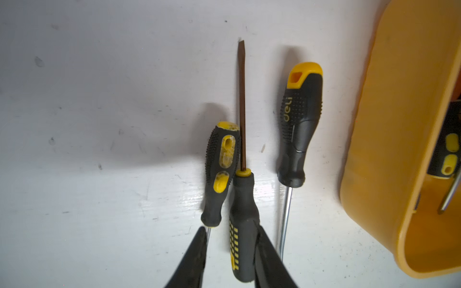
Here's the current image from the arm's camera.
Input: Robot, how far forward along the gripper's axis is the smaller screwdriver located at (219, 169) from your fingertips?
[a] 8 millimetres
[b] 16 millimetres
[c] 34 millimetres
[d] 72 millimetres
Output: [c]
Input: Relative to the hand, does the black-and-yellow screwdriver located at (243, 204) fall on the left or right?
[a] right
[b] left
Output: [a]
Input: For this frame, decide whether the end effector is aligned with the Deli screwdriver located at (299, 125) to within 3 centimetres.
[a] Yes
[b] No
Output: [b]
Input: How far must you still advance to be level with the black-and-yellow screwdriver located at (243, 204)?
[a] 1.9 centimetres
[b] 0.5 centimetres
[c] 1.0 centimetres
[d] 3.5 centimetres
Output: [d]
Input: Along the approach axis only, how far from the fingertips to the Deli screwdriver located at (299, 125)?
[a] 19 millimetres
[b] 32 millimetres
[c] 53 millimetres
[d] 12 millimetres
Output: [c]
